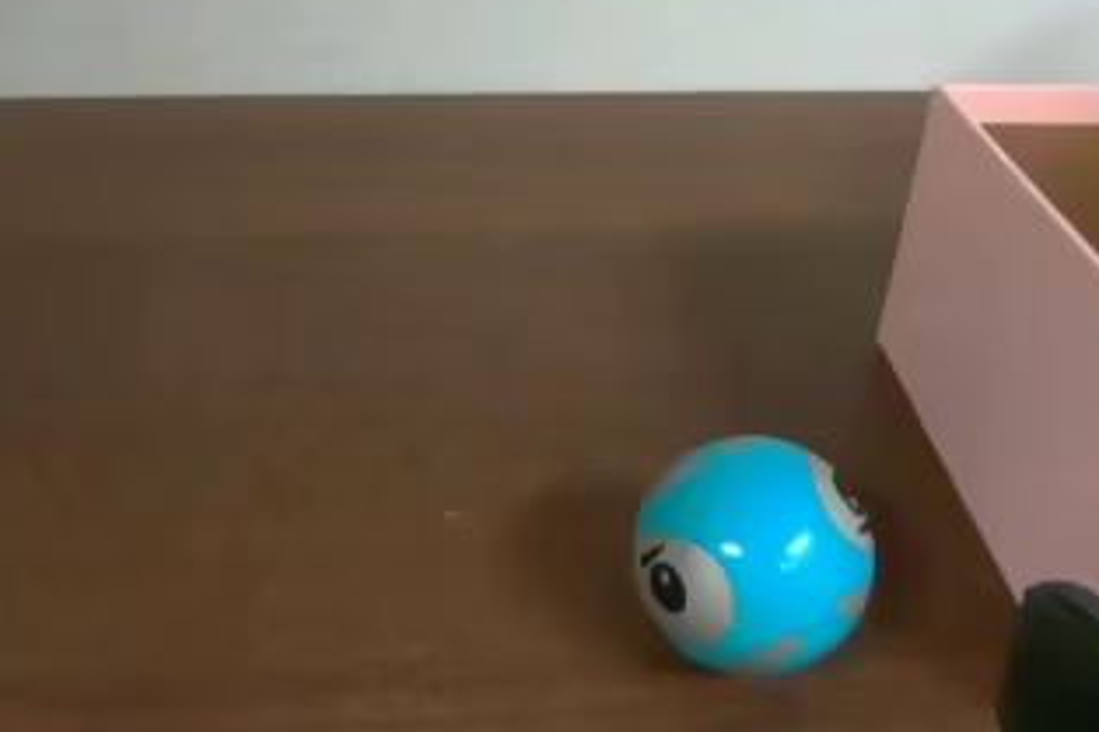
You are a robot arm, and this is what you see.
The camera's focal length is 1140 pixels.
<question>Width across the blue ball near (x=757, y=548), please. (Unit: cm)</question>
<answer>approx. 5.6 centimetres</answer>
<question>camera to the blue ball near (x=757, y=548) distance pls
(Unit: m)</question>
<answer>approx. 0.265 metres</answer>
